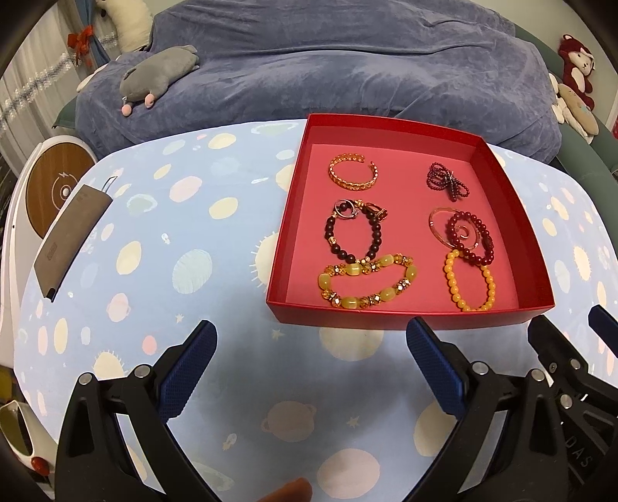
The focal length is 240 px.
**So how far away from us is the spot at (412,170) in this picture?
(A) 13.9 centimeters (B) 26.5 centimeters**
B

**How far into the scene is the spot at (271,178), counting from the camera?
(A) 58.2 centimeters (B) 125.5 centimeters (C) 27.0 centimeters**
C

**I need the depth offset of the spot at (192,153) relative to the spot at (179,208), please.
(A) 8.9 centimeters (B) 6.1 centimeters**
B

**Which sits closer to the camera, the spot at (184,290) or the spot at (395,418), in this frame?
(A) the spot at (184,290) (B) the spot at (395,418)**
B

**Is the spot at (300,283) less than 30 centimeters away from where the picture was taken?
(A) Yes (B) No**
A

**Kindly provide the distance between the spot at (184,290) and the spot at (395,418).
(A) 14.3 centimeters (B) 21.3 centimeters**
B

